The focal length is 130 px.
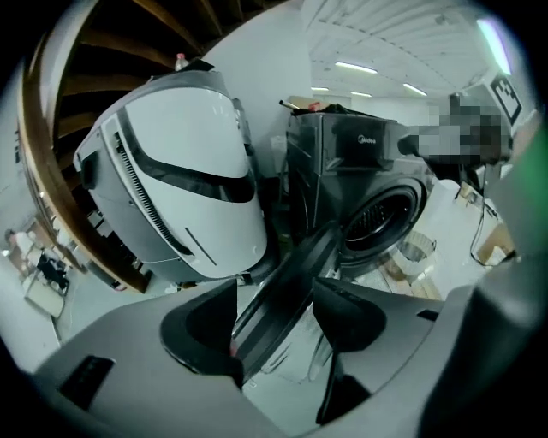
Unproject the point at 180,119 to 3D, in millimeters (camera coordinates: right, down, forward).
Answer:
(-241, -253, 242)

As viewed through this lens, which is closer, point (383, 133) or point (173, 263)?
point (383, 133)

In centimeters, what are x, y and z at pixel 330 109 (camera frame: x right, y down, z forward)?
(14.8, -28.5, 26.5)

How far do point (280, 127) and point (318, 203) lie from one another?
1379mm

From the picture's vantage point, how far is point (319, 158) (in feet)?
0.881

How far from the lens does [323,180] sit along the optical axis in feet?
0.981

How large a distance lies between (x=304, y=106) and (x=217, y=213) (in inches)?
62.12

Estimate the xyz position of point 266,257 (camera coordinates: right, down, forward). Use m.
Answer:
(-0.042, 0.240, 0.753)

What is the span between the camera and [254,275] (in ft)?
2.406

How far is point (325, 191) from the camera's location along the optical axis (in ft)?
1.044

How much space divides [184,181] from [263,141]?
1288mm

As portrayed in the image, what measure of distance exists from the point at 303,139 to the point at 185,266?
0.715 metres

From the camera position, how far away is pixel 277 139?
50.97 inches

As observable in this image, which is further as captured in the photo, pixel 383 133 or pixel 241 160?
pixel 241 160

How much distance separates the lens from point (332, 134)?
0.750 ft

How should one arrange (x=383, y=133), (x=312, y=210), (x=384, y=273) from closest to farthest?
(x=383, y=133)
(x=312, y=210)
(x=384, y=273)

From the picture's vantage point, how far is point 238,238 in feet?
1.766

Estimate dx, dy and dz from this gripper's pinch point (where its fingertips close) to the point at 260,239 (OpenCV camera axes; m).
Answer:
(-0.077, 0.064, 0.567)

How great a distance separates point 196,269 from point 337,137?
73.6cm

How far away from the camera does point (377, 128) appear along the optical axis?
20.7cm

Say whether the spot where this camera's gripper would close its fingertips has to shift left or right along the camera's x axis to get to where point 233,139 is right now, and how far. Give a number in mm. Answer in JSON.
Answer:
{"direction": "left", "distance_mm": 145}

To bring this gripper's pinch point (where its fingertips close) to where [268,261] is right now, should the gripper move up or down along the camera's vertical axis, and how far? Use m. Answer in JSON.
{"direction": "down", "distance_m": 0.213}

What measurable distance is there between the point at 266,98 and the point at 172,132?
4.651 ft

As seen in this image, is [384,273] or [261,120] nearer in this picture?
[384,273]

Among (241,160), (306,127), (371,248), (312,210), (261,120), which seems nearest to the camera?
(306,127)

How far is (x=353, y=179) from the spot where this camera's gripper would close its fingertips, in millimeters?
303

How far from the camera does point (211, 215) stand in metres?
0.416
